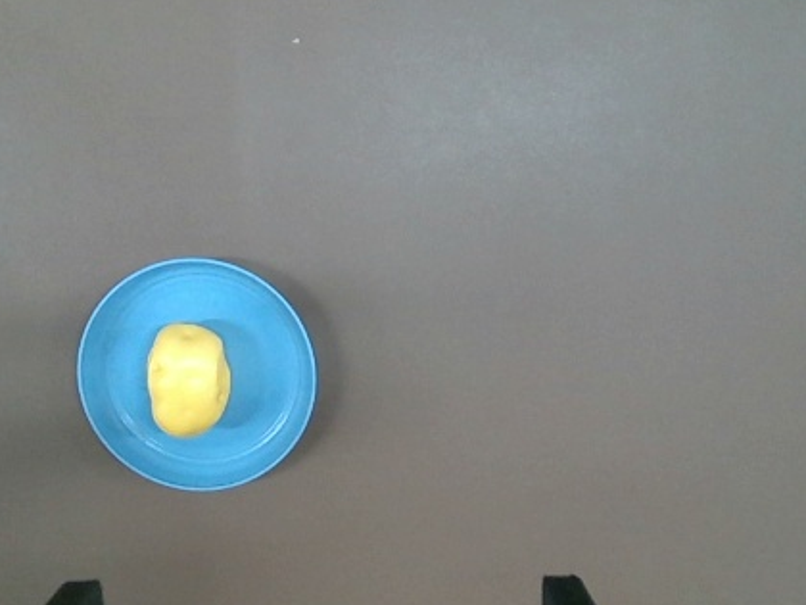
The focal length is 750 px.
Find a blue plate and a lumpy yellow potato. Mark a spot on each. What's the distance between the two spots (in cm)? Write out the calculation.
Blue plate: pixel (208, 292), depth ≈ 61.8 cm
Lumpy yellow potato: pixel (187, 365), depth ≈ 58.5 cm
Offset in the image plane ≈ 5.9 cm
Depth offset = 61.8 - 58.5 = 3.3 cm
Straight-line distance = √(offset in the image plane² + depth offset²) = √(5.9² + 3.3²) = 6.8 cm
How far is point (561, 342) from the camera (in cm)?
63.3
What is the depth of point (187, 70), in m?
0.594
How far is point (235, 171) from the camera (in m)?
0.609
